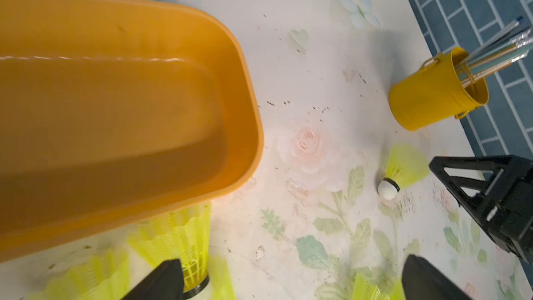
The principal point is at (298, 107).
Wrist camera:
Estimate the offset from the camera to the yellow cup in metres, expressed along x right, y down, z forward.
0.218, -0.041, 0.387
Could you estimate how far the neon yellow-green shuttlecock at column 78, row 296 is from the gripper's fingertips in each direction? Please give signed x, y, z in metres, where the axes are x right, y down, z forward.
-0.160, 0.069, 0.085
